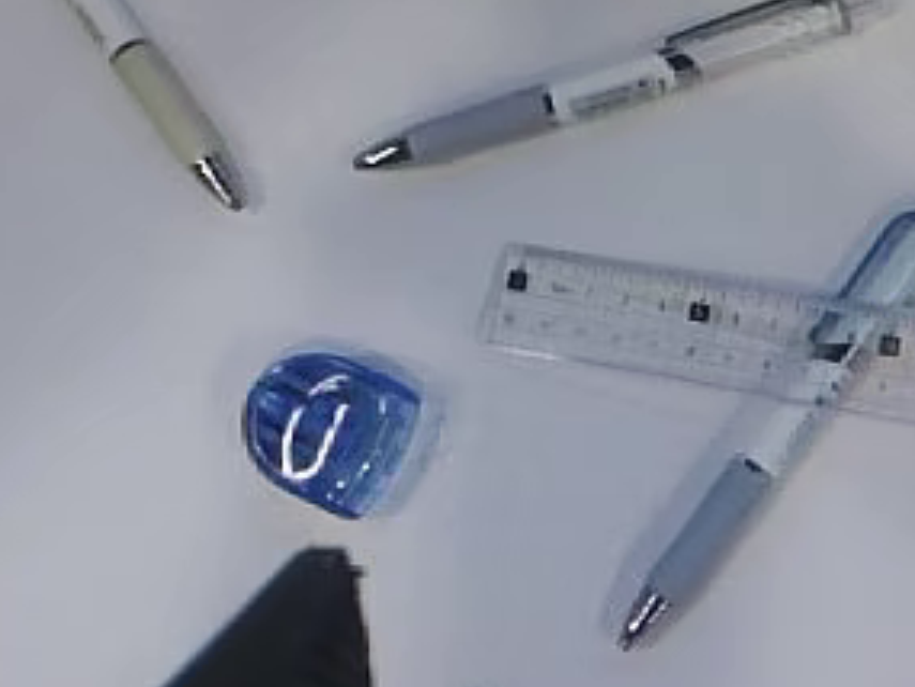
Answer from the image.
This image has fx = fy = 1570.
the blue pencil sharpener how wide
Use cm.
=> The span of the blue pencil sharpener from edge to edge is 4.7 centimeters.
